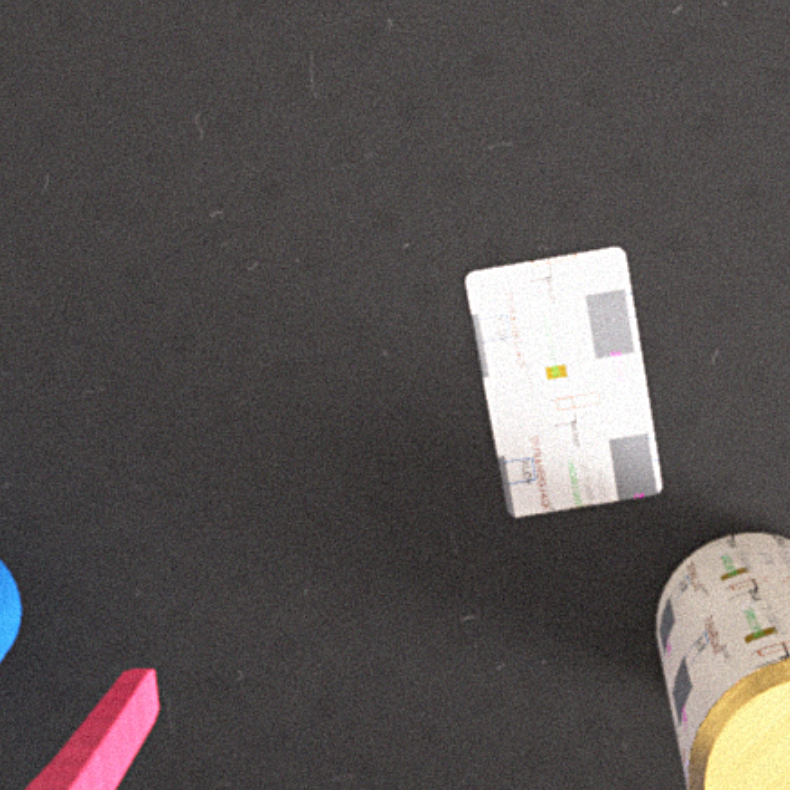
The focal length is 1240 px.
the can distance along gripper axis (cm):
15.2
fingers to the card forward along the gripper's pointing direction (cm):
27.8
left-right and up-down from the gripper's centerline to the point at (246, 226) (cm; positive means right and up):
[-9.8, 0.9]
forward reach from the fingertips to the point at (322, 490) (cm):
27.4
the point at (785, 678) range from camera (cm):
31.3
